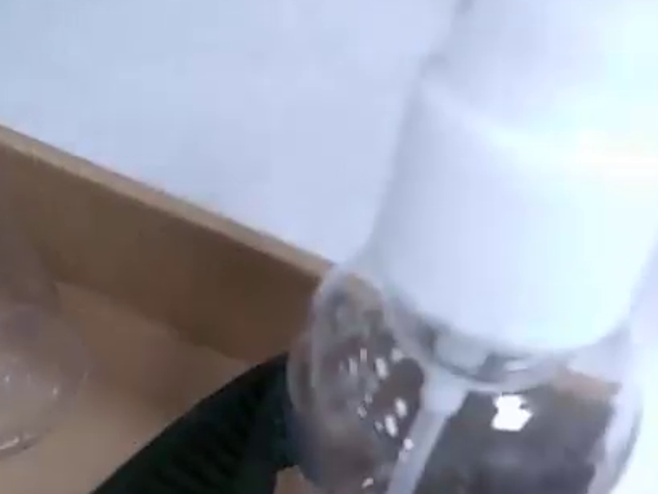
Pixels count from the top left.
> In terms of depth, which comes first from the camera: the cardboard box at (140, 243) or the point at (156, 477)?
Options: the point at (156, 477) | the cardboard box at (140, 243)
the point at (156, 477)
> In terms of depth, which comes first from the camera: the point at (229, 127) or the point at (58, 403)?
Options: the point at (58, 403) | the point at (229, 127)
the point at (58, 403)
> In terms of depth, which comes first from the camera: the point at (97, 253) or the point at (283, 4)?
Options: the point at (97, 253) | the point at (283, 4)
the point at (97, 253)
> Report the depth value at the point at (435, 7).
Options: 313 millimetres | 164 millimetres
313 millimetres
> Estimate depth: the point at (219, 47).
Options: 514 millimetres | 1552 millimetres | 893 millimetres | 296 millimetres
296 millimetres
